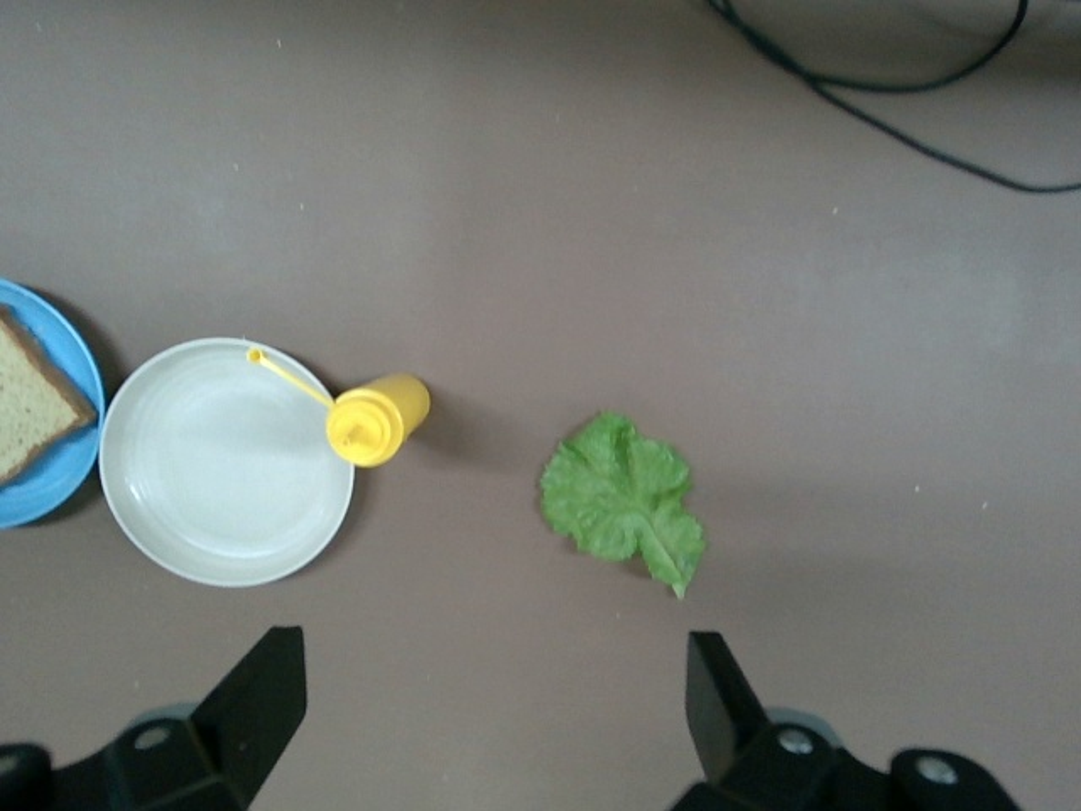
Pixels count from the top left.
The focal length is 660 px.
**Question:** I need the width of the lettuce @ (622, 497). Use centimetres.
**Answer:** 14.4

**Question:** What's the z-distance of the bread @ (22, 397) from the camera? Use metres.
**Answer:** 0.500

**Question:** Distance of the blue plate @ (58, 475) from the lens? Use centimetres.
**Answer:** 52.5

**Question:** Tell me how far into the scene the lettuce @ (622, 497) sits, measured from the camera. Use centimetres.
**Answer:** 54.4

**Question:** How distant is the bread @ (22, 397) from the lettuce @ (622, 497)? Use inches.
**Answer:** 18.8

